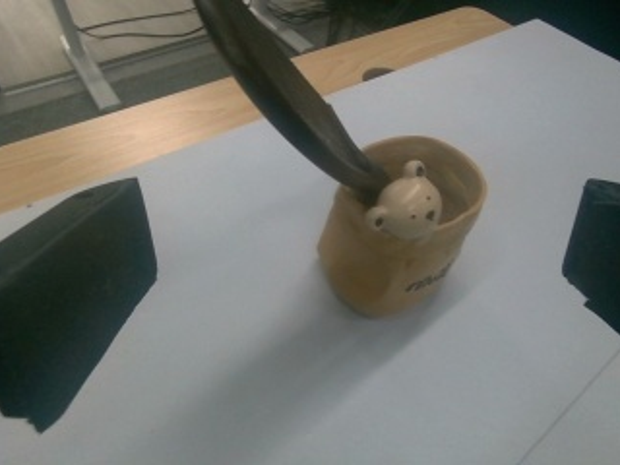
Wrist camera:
Prompt: Tell which is farther away: point 504,200 or point 320,248.
Response: point 504,200

Prompt: How much deeper does point 508,55 sit in the image than point 278,427 in centimetres? Round it. Digits only.
Response: 25

Prompt: Is it point 371,123 or point 138,388 that's farther from the camera?
Response: point 371,123

Prompt: So how far away from us is point 264,88 in this picture in centimetres? Round it. Digits only.
Response: 10

Prompt: Compute the norm of the vector from point 320,248 to point 278,427. Answer in centimetres. Round it. Digits only.
Response: 10

